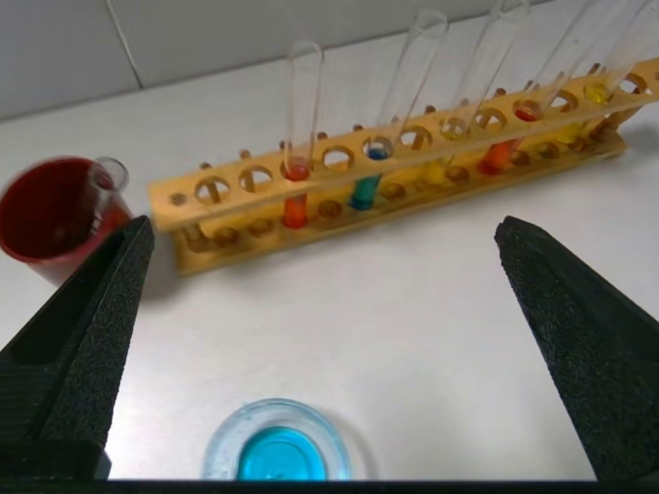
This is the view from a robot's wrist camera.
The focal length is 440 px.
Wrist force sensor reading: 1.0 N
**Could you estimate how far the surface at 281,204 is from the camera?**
The depth is 37.7 cm.

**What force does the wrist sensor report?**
1.0 N

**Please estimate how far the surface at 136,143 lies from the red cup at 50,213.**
~12.6 cm

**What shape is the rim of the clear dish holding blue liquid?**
The rim of the dish is round.

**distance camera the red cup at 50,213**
That's 31.7 cm.

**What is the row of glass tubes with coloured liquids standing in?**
A wooden rack

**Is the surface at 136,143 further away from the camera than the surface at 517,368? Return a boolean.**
true

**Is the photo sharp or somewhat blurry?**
Somewhat blurry

